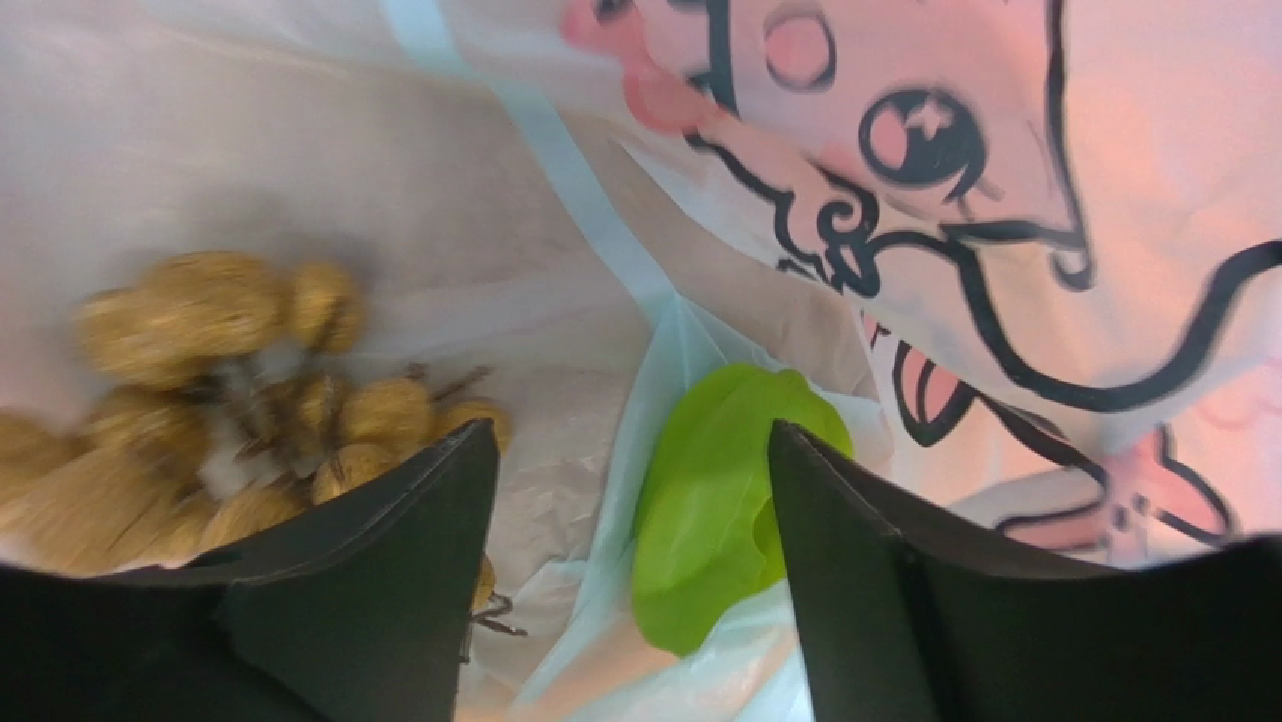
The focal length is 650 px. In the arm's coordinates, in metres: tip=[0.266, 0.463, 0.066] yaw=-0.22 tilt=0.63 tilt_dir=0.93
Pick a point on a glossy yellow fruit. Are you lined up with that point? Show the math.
Glossy yellow fruit: at (327, 294)
Going straight down, the gripper lands at: (584, 367)
Error right in the picture: about -0.068 m
Error up in the picture: about 0.027 m
Picture right, in the arm's axes = (cos(yaw), sin(yaw)) = (cos(-0.22), sin(-0.22)) = (0.976, -0.218)
Picture up, in the arm's axes = (-sin(yaw), cos(yaw)) = (0.218, 0.976)
Move = error right * picture right + error up * picture up = -0.068 * (0.976, -0.218) + 0.027 * (0.218, 0.976) = (-0.060, 0.041) m
Target = tip + move = (0.266, 0.463) + (-0.060, 0.041) = (0.206, 0.504) m
Distance to move = sqrt((-0.060)^2 + 0.041^2) = 0.073 m
Lined up (within 0.02 m)? 0.073 >= 0.02, so no
